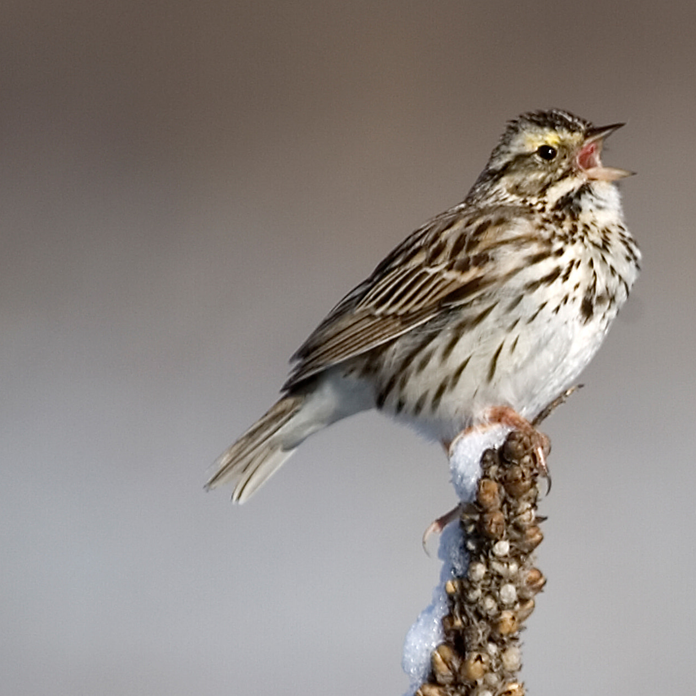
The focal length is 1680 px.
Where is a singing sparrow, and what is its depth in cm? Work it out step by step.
Position in the image: (469, 305)
Edge pixels: (233, 498), (628, 173)
Size in the image = √((628 − 233)² + (498 − 173)²) = 512 px
True size ≈ 11.8 cm
Depth = focal length × true size ÷ size in the image = 1680 × 11.8 ÷ 512 = 38.7 cm
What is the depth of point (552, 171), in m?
0.399
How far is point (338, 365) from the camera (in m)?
0.397
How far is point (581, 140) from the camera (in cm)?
39.7
